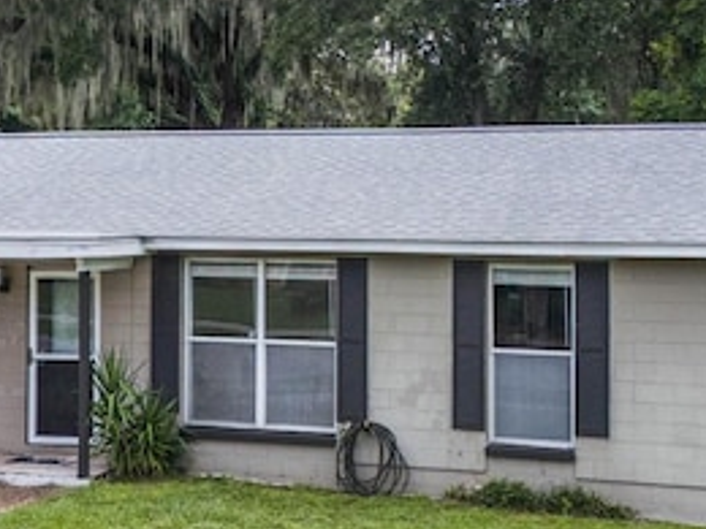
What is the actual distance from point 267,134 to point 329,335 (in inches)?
130

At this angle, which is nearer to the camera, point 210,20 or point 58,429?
point 58,429

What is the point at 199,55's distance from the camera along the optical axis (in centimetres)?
2751

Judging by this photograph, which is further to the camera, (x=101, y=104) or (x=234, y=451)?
(x=101, y=104)

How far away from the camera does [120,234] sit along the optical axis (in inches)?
475

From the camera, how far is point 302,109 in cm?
3027

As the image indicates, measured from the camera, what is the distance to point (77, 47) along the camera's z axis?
2550cm

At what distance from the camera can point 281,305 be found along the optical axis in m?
12.3

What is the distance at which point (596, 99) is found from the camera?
25.3 m

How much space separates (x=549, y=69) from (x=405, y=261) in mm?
12447

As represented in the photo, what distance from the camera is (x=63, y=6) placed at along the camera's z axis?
2543 cm

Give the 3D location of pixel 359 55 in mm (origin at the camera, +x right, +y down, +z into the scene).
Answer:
(114, -3459, 23192)

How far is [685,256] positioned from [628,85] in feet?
46.3

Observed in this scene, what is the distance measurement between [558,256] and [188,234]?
3.10m

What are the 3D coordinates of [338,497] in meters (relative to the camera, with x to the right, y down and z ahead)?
(-0.14, 1.87, 11.53)

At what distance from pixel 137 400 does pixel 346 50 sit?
40.4ft

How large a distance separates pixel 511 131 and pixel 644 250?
3.14 metres

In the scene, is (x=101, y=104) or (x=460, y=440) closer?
(x=460, y=440)

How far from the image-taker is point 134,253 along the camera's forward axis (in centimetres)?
1199

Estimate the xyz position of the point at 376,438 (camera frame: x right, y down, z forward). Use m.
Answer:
(0.17, 1.43, 11.87)

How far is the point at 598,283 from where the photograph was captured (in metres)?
11.5
